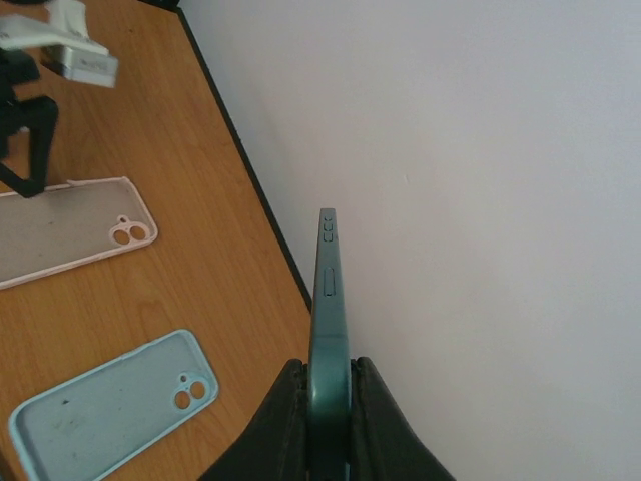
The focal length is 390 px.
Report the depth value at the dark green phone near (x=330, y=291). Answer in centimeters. 10.3 centimeters
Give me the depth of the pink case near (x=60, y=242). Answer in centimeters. 34.1 centimeters
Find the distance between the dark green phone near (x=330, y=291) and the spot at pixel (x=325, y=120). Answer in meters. 0.421 meters
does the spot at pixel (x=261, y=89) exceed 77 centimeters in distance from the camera no
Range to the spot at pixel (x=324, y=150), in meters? 0.500 meters
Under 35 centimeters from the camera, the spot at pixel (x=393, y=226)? no
